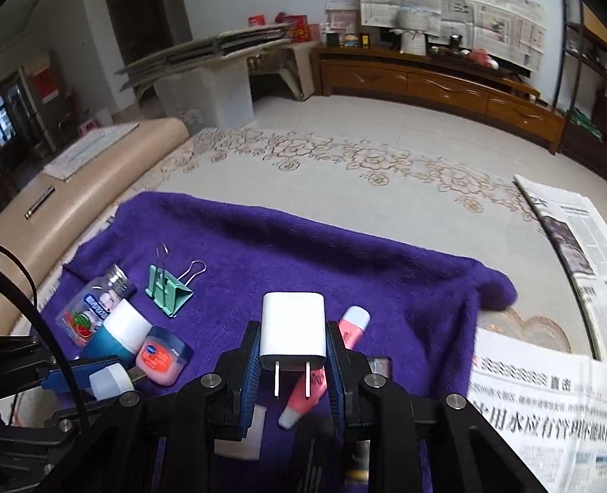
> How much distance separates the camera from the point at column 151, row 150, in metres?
0.378 m
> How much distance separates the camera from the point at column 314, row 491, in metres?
0.095 m
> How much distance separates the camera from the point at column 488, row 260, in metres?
0.202 m
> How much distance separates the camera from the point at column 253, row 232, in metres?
0.218 m
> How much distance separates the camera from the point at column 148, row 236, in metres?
0.248 m
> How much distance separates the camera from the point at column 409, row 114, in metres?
1.445 m
